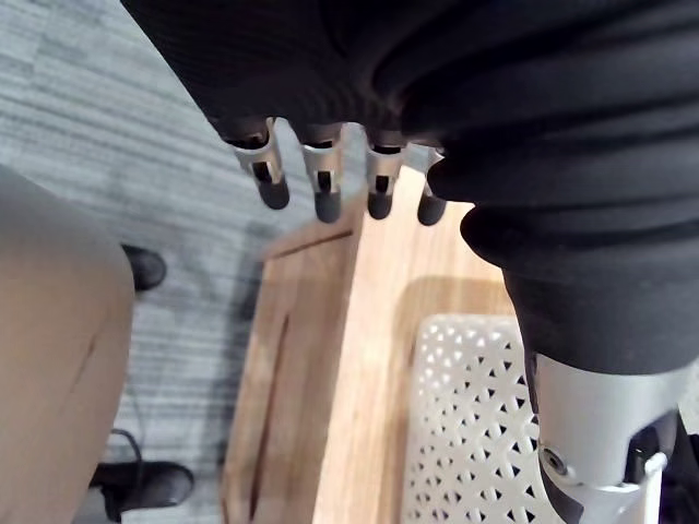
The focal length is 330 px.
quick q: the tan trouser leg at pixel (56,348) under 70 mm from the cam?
No
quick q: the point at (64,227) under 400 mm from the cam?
Yes
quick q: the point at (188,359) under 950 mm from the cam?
Yes
